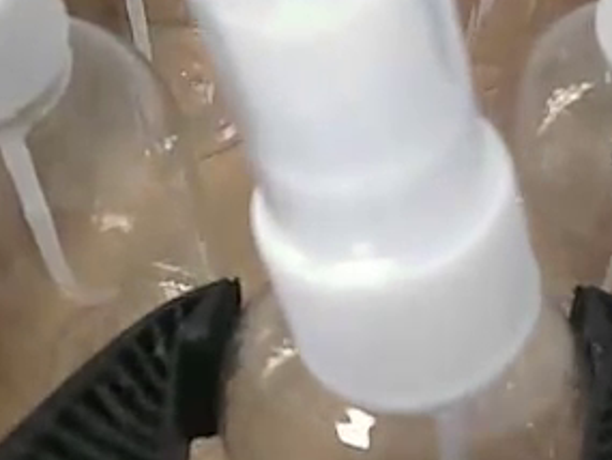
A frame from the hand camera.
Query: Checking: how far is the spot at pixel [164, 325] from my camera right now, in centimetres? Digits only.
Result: 11.4
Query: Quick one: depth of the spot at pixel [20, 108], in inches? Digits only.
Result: 4.6
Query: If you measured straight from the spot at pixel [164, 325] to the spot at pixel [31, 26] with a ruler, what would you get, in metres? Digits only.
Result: 0.037
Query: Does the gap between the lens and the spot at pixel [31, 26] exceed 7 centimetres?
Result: Yes.
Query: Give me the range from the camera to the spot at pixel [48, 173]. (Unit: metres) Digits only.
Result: 0.132
